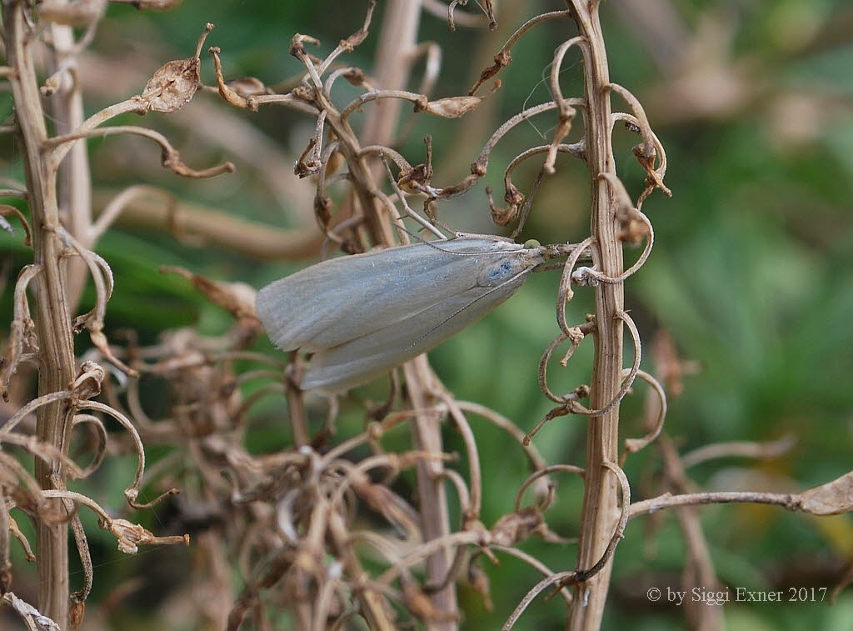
(1) Which is closer: point (125, 269), the brown dried seed pod at pixel (172, 85)?
Solution: the brown dried seed pod at pixel (172, 85)
(2) How far away does the white moth at pixel (389, 303) sit from the point where this was shot?
Solution: 5.6 cm
(3) distance from the white moth at pixel (389, 303) to the curled dried leaf at pixel (221, 292)?
Solution: 0.9 cm
(4) How far from the camera would you say the curled dried leaf at pixel (221, 292) is?
Solution: 6.0 cm
(5) Quick one: depth of point (305, 286)?
Solution: 5.6 cm
(6) Point (58, 242) closer than 8 cm to the lens? Return a boolean.
Solution: true
(7) In three-dimensional space, how far apart are the brown dried seed pod at pixel (172, 85) and point (125, 269)?
Solution: 3.0 cm
